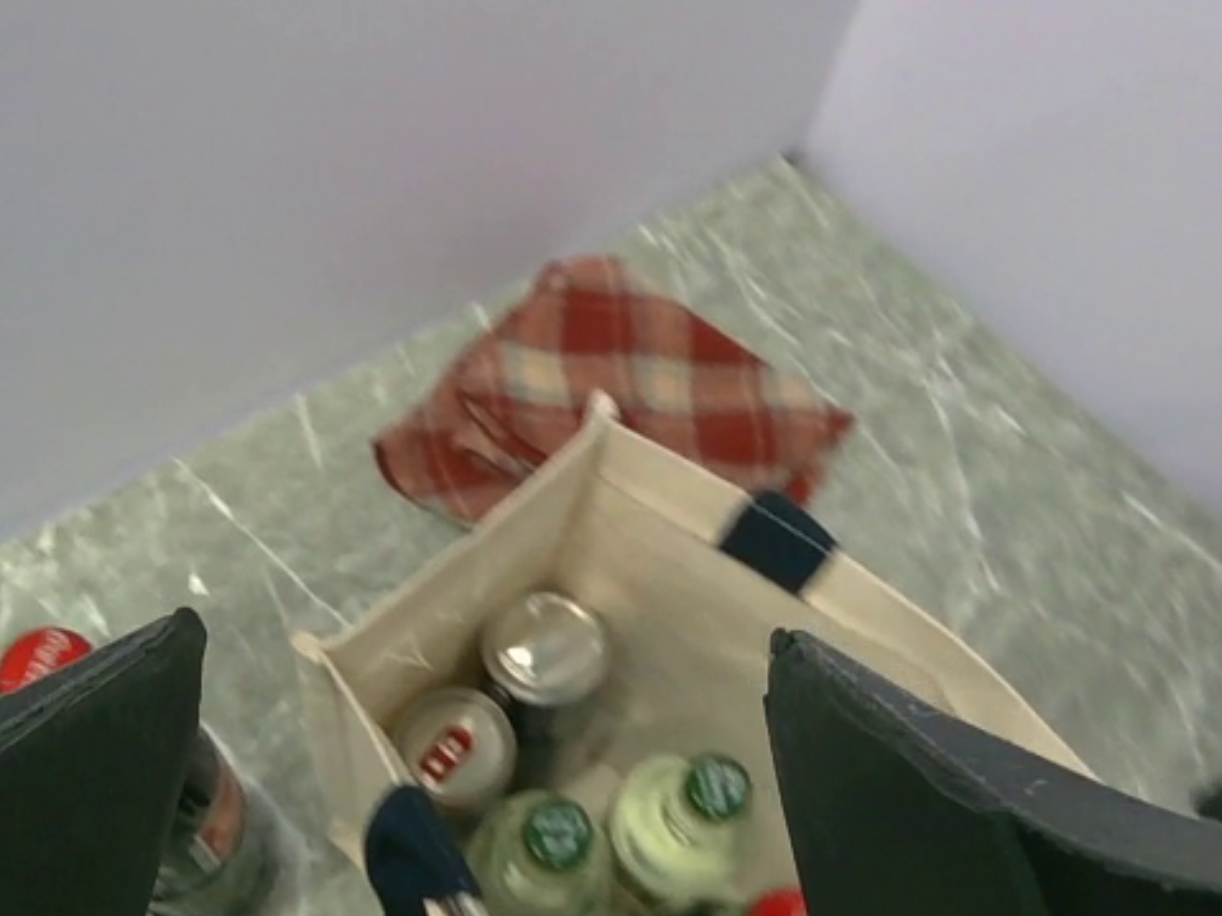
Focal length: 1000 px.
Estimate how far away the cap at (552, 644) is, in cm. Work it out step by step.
Physical size ≈ 5.1 cm
Opposite edges: (507, 690), (586, 611)
Size in pixels = √((586 - 507)² + (690 - 611)²) = 112 px
Depth = focal length × physical size / size in pixels = 1000 × 5.1 / 112 = 45.5 cm
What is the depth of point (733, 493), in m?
0.356
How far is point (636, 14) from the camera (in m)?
0.614
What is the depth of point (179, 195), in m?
0.502
